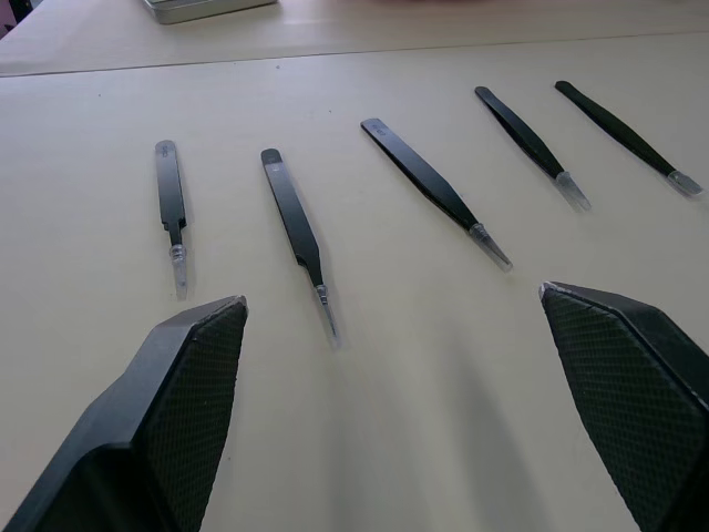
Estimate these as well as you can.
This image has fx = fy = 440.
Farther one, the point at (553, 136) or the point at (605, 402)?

point at (553, 136)

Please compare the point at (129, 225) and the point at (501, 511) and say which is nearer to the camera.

point at (501, 511)

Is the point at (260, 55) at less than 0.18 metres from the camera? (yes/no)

no

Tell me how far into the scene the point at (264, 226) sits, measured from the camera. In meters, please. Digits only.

0.172

